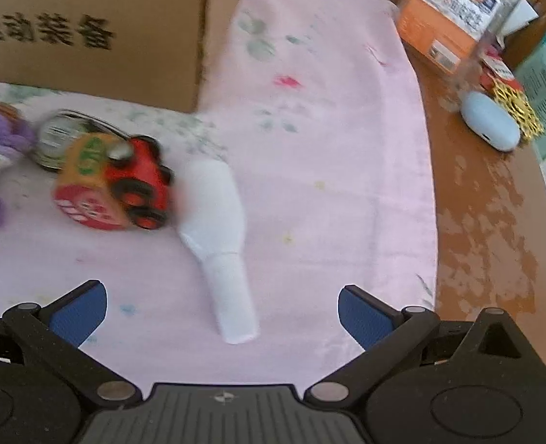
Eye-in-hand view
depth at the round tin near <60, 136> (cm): 17.3
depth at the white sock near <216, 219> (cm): 17.0
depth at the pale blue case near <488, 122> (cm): 25.7
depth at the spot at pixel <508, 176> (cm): 26.1
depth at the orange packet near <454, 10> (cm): 24.1
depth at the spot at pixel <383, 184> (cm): 21.9
